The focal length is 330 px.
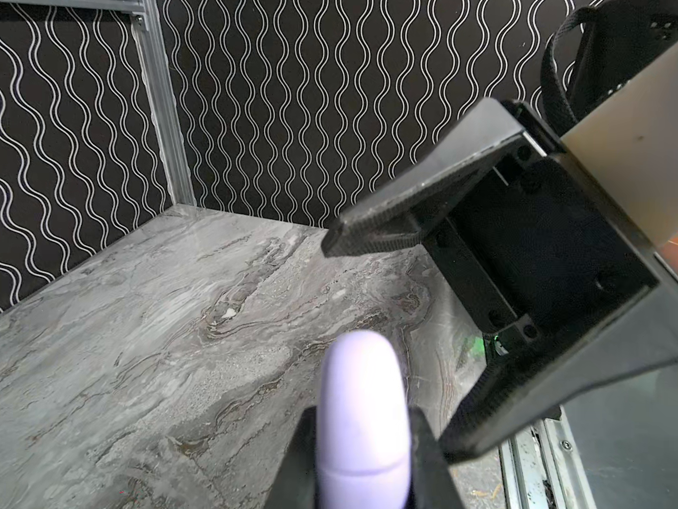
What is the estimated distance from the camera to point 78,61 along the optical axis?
62.2 centimetres

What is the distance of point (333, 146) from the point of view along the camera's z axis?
28.64 inches

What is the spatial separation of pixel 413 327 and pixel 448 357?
0.071m

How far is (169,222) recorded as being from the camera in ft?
2.593

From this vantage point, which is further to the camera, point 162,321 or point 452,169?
point 162,321

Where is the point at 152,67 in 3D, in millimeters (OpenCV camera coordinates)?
(-401, -382, 748)

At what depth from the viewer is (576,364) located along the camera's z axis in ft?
0.271

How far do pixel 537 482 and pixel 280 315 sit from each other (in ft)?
1.280

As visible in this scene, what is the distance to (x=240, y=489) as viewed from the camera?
354 millimetres

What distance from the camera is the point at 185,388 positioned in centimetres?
44.5

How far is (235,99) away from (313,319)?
49.9 cm

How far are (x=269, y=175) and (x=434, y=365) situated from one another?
563 mm

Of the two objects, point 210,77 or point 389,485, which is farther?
point 210,77

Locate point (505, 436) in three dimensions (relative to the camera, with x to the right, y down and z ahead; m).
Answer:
(0.040, 0.040, 0.078)

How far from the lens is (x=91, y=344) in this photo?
1.645 ft

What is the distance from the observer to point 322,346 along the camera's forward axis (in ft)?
1.637

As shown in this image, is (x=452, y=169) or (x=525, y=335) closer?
(x=452, y=169)

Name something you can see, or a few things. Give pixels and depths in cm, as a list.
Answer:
- pale lavender charging case [362,413]: 7.1 cm
